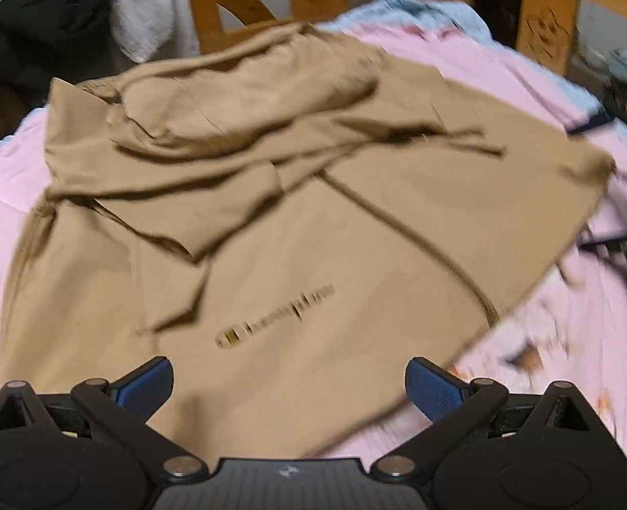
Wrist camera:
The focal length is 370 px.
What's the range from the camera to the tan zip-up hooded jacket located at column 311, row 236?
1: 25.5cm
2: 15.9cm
1
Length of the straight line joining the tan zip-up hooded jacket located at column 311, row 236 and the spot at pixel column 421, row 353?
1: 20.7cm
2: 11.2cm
2
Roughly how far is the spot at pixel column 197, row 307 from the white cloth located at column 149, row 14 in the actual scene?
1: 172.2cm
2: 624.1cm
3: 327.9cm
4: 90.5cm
4
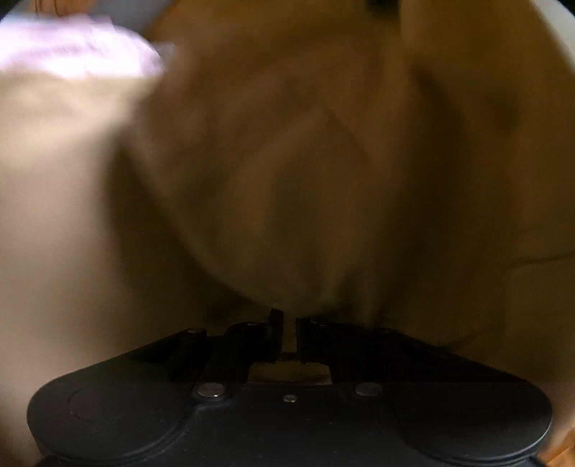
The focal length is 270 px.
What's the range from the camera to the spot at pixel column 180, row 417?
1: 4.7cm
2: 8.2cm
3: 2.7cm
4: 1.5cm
1
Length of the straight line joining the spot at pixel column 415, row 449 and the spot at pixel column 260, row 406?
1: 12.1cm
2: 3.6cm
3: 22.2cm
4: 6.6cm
2
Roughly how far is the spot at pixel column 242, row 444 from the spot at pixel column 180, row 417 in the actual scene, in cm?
1.6cm.
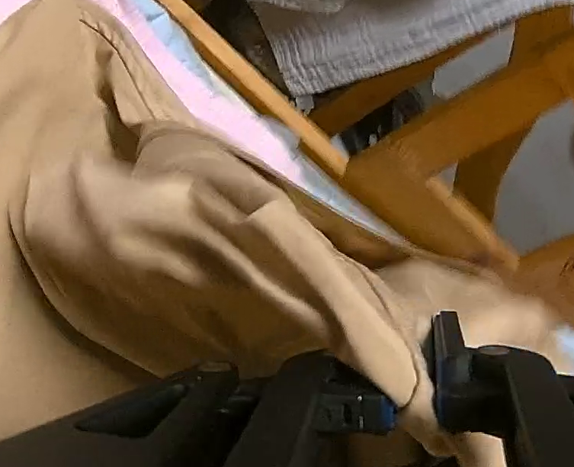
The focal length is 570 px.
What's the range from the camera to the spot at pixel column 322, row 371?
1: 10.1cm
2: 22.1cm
1
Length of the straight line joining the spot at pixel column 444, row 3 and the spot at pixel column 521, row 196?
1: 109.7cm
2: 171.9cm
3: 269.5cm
2
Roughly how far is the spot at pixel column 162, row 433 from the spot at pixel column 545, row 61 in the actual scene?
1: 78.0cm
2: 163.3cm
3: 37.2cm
3
